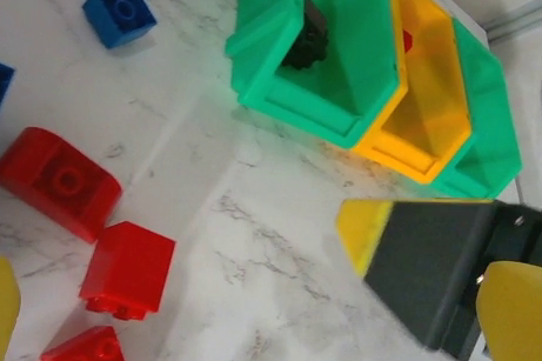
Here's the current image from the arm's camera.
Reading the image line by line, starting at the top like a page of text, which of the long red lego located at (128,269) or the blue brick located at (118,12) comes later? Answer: The long red lego.
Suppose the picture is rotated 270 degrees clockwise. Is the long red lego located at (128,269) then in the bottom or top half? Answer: Bottom.
